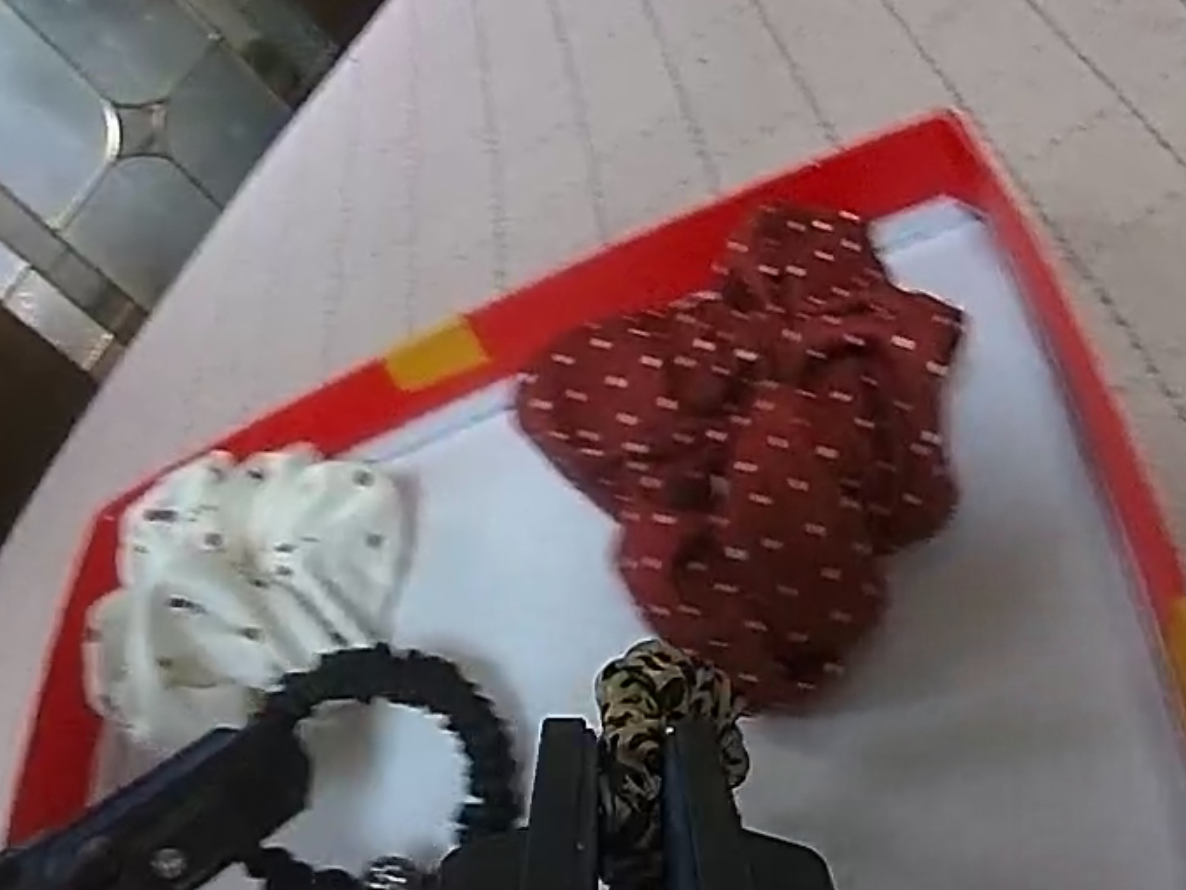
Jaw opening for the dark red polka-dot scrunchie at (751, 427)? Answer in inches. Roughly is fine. About 3 in
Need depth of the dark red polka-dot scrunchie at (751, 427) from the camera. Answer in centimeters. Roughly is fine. About 18 cm
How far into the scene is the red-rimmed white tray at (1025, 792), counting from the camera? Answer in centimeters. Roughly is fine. About 15 cm
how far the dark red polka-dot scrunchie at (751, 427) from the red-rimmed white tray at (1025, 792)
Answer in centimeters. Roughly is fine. About 7 cm
